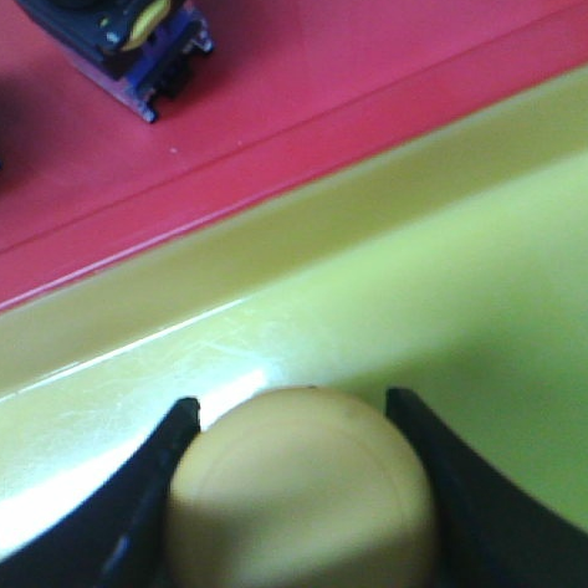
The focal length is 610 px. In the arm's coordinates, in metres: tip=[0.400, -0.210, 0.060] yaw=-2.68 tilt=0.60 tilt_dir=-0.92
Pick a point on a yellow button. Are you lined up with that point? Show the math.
Yellow button: pixel (302, 495)
Spot straight below the gripper: (304, 443)
Gap right in the picture ≈ 0.004 m
Gap up in the picture ≈ -0.005 m
Picture right, in the arm's axes = (cos(yaw), sin(yaw)) = (cos(-2.68), sin(-2.68)) = (-0.895, -0.445)
Picture up, in the arm's axes = (-sin(yaw), cos(yaw)) = (0.445, -0.895)
Move = gap right × picture right + gap up × picture up = 0.004 × (-0.895, -0.445) + (-0.005) × (0.445, -0.895) = (-0.006, 0.003) m
Goal = tip + move = (0.400, -0.210) + (-0.006, 0.003) = (0.394, -0.207) m
Length of the move = √((-0.006)² + 0.003²) = 0.007 m
Lined up (within 0.02 m)? 0.007 < 0.02, so yes
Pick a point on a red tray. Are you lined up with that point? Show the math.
Red tray: pixel (305, 78)
Spot straight below the gripper: (304, 443)
Gap right in the picture ≈ -0.002 m
Gap up in the picture ≈ 0.101 m
Picture right, in the arm's axes = (cos(yaw), sin(yaw)) = (cos(-2.68), sin(-2.68)) = (-0.895, -0.445)
Picture up, in the arm's axes = (-sin(yaw), cos(yaw)) = (0.445, -0.895)
Move = gap right × picture right + gap up × picture up = -0.002 × (-0.895, -0.445) + 0.101 × (0.445, -0.895) = (0.047, -0.090) m
Goal = tip + move = (0.400, -0.210) + (0.047, -0.090) = (0.447, -0.300) m
Length of the move = √(0.047² + (-0.090)²) = 0.102 m
Lined up (within 0.02 m)? 0.102 ≥ 0.02, so no
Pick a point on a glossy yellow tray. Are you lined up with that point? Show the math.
Glossy yellow tray: pixel (502, 290)
Spot straight below the gripper: (304, 443)
Gap right in the picture ≈ 0.047 m
Gap up in the picture ≈ 0.037 m
Picture right, in the arm's axes = (cos(yaw), sin(yaw)) = (cos(-2.68), sin(-2.68)) = (-0.895, -0.445)
Picture up, in the arm's axes = (-sin(yaw), cos(yaw)) = (0.445, -0.895)
Move = gap right × picture right + gap up × picture up = 0.047 × (-0.895, -0.445) + 0.037 × (0.445, -0.895) = (-0.026, -0.054) m
Goal = tip + move = (0.400, -0.210) + (-0.026, -0.054) = (0.374, -0.264) m
Length of the move = √((-0.026)² + (-0.054)²) = 0.060 m
Lined up (within 0.02 m)? 0.060 ≥ 0.02, so no
